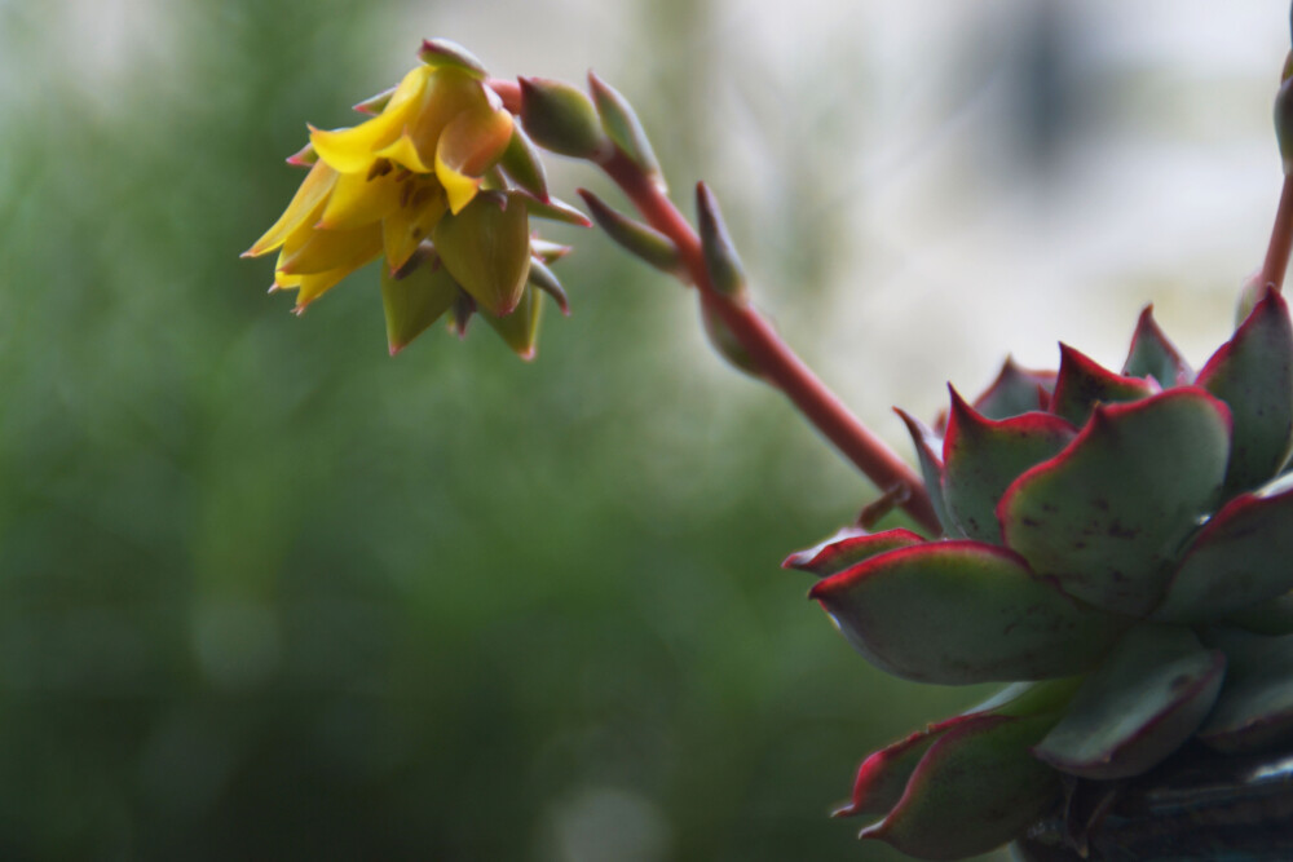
the yellow petal @ x=374, y=129 → the green bud @ x=488, y=250 length	0.5 inches
